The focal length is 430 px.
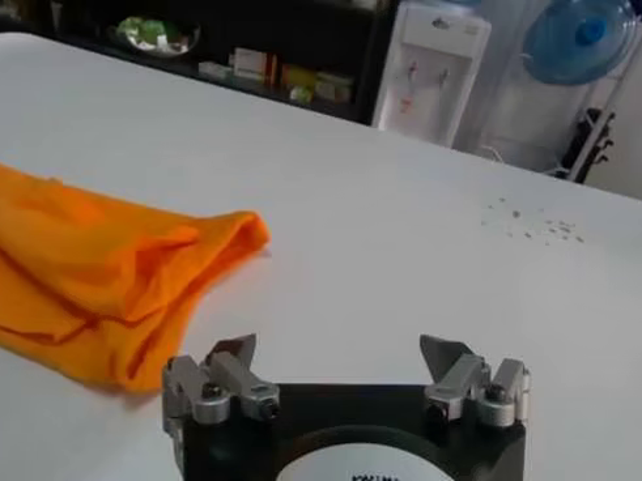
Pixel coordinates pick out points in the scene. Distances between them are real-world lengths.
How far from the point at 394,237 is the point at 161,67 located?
5.616 ft

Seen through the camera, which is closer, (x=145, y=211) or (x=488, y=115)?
(x=145, y=211)

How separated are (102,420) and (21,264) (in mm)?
142

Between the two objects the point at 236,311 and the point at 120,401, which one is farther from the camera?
the point at 236,311

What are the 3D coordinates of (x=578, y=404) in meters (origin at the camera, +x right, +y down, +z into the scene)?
(0.173, 0.110, 0.286)

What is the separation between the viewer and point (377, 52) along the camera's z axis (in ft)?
5.019

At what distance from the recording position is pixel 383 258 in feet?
1.259

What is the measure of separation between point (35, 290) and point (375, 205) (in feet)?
1.022

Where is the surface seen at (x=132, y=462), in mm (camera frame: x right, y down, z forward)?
(-94, 111, 211)

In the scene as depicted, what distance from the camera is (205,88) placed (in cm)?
67.1

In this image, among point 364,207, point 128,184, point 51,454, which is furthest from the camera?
point 364,207

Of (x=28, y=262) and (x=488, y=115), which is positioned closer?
(x=28, y=262)

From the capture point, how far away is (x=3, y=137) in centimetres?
44.8

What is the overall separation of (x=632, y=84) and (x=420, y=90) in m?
0.842

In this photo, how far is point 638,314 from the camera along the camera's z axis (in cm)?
37.8

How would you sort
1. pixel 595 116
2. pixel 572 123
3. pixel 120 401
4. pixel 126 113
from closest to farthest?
pixel 120 401 → pixel 126 113 → pixel 595 116 → pixel 572 123

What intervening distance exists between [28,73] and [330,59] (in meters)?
1.421

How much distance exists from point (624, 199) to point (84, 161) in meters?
0.674

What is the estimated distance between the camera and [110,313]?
0.272 m

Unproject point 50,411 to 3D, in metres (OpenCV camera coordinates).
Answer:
(-0.144, 0.091, 0.225)

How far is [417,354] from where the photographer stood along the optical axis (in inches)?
11.73

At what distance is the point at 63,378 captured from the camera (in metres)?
0.240

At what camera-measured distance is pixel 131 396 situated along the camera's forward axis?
23.8cm
